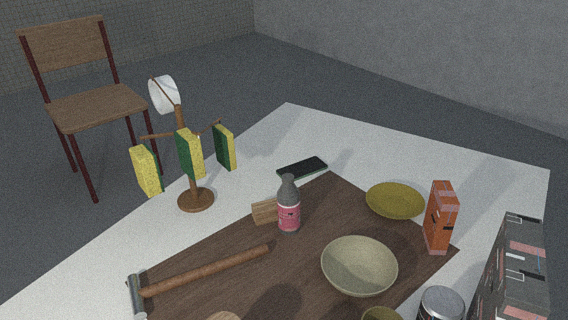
(1) Relative to the camera, is pixel (x=56, y=254) nearer than the sponge at (x=147, y=169)? Yes or no?
Solution: No
(2) Not the pixel distance, the real one: how far is pixel (x=121, y=217) from the hammer at (x=184, y=279)?
Solution: 131.2 cm
(3) How far is the bowl at (x=359, y=265) located from the sponge at (x=147, y=169)?
Solution: 53.8 cm
(4) What's the camera's distance to the bowl at (x=359, y=265)?
Solution: 90.8 cm
(5) How far does the hammer at (x=184, y=279) lie from the point of view of this shot?
Solution: 86.8 cm
